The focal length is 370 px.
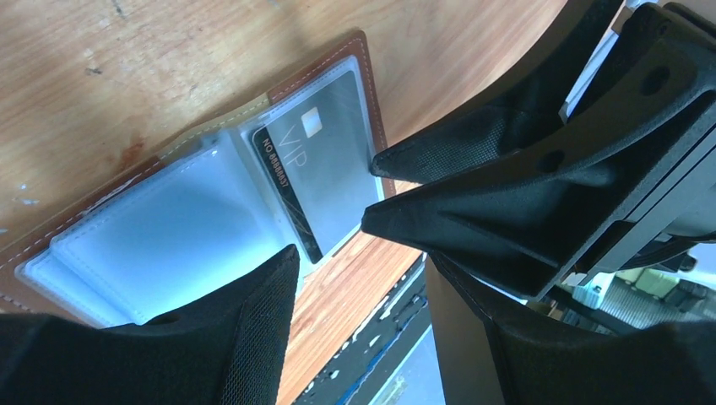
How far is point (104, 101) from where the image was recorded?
0.105 m

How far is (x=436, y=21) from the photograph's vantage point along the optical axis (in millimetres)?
196

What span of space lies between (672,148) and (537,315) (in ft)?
0.203

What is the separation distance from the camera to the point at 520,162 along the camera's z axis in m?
0.124

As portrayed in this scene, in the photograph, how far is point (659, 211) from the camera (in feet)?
0.386

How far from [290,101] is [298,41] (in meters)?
0.025

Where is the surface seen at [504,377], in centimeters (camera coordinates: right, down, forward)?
(2.5, 3.1, 6.6)

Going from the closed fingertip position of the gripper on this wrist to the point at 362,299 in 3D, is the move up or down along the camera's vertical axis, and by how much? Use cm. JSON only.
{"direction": "down", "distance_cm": 4.9}

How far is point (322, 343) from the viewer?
0.252m

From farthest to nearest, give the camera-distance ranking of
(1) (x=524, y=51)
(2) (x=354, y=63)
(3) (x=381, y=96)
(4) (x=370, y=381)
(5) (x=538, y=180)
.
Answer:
(4) (x=370, y=381)
(1) (x=524, y=51)
(3) (x=381, y=96)
(2) (x=354, y=63)
(5) (x=538, y=180)

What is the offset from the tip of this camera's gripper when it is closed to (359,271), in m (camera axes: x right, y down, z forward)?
(-0.003, 0.025, 0.098)

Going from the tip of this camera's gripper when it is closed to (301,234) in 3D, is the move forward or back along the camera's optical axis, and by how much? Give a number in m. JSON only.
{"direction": "forward", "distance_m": 0.022}

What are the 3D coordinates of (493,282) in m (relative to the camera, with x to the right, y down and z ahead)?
(0.055, 0.032, 0.155)

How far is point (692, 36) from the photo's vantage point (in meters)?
0.099

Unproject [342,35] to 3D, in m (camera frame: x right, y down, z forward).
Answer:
(-0.009, -0.074, 0.156)

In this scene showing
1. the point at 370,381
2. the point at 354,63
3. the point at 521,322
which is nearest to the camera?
the point at 521,322

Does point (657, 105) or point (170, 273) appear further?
point (170, 273)

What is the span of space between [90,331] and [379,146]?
168 millimetres

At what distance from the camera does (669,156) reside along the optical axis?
0.098 metres

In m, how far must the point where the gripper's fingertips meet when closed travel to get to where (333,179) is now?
0.041

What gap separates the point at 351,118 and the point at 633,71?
0.103m

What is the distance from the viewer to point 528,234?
14.2cm

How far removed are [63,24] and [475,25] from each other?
8.15 inches

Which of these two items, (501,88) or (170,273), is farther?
(501,88)

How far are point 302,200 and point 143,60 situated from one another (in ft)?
0.258

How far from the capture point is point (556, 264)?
0.448ft
